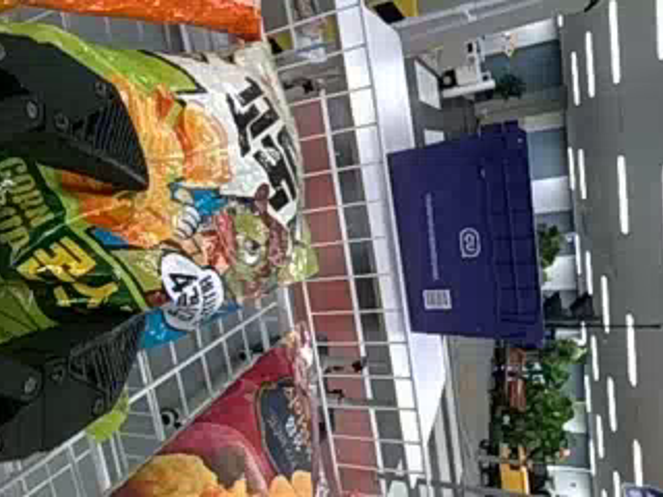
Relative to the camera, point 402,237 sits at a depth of 1.210 meters.
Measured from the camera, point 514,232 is 1.087 meters away.
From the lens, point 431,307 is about 1.221 meters away.
